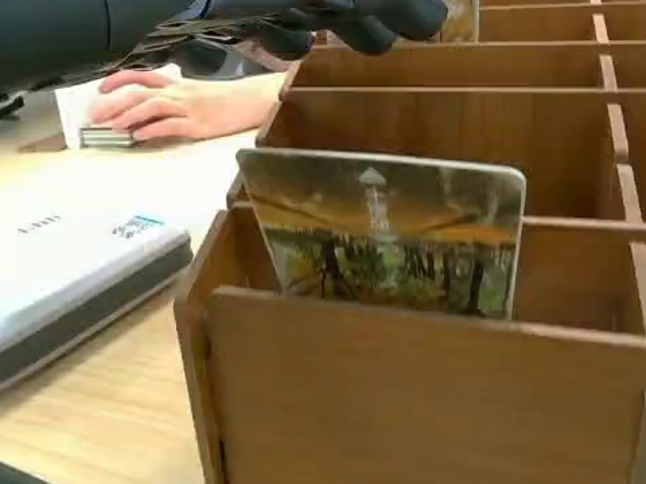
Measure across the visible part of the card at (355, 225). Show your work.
Actual size ≈ 5.1 cm
Opposite edges: (256, 215), (518, 244)
Size in pixels = √((518 − 256)² + (244 − 215)²) = 264 px
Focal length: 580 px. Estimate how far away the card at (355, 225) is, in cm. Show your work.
Distance from the camera = focal length × actual size ÷ size in pixels = 580 × 5.1 ÷ 264 = 11.2 cm
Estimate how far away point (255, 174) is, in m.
0.111
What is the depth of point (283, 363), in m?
0.129
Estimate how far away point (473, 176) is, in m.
0.093
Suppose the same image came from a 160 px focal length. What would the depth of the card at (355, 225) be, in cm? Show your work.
Distance from the camera = focal length × actual size ÷ size in pixels = 160 × 5.1 ÷ 264 = 3.1 cm
